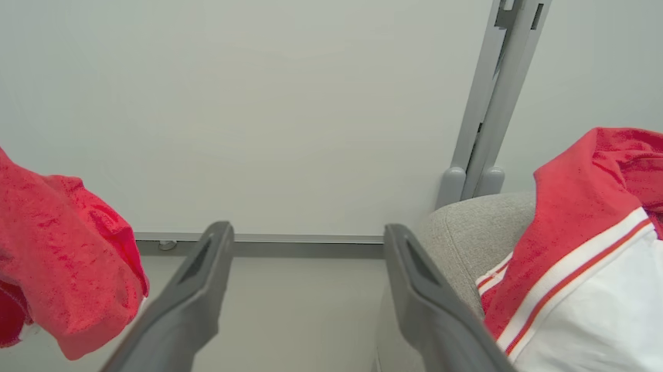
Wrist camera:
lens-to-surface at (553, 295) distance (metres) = 0.241
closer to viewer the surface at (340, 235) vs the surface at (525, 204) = surface at (525, 204)
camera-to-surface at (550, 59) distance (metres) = 0.615
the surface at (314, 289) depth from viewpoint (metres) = 0.743
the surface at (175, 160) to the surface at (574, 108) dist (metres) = 0.678
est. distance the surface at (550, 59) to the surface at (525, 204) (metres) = 0.333
